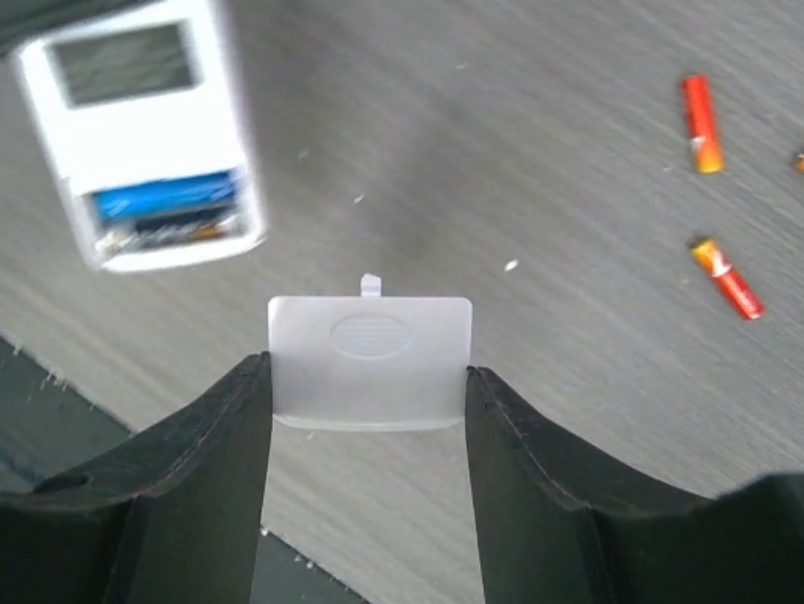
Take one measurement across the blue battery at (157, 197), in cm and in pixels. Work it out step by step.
Physical size ≈ 3.9 cm
Edge pixels: (97, 208), (234, 184)
Size in pixels = sqrt((234 - 97)^2 + (208 - 184)^2) = 139 px
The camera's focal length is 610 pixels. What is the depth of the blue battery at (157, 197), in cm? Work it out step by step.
Distance from the camera = focal length * physical size / size in pixels = 610 * 3.9 / 139 = 17.1 cm
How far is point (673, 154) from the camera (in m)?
0.275
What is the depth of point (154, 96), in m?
0.161
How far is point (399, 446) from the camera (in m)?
0.311
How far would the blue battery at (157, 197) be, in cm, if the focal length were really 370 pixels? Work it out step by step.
Distance from the camera = focal length * physical size / size in pixels = 370 * 3.9 / 139 = 10.4 cm
